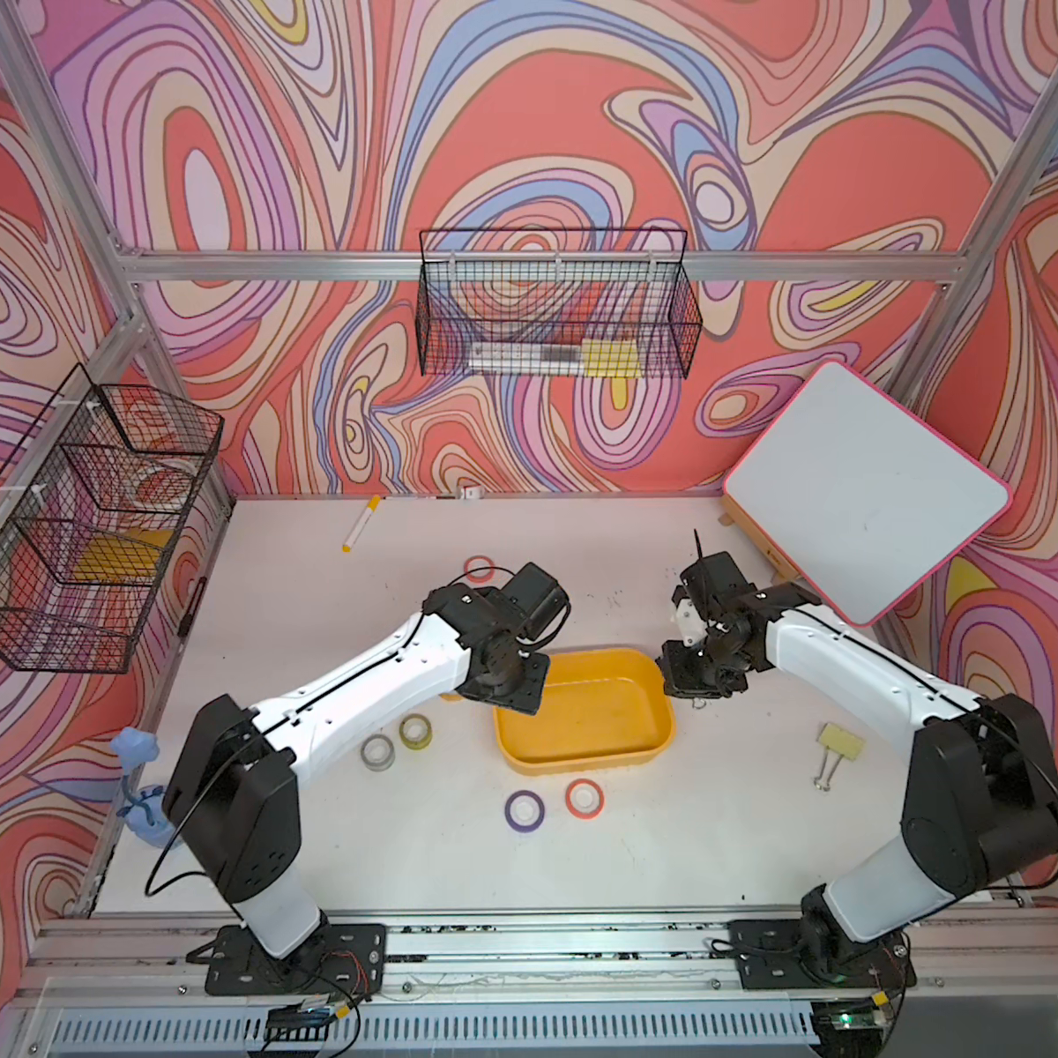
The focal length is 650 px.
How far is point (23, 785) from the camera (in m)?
0.755
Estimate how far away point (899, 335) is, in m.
1.019
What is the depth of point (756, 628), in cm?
63.7
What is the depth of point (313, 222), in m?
0.890
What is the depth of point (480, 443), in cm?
118.0
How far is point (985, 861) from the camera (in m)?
0.450
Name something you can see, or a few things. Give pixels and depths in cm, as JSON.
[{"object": "items in back basket", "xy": [489, 356], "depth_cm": 83.3}, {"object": "clear grey tape roll", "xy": [376, 750], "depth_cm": 90.7}, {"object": "yellow block in left basket", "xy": [115, 554], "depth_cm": 72.4}, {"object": "aluminium base rail", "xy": [658, 981], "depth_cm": 74.1}, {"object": "white board pink edge", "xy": [870, 510], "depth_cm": 97.8}, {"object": "purple tape roll", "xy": [524, 811], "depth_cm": 85.7}]
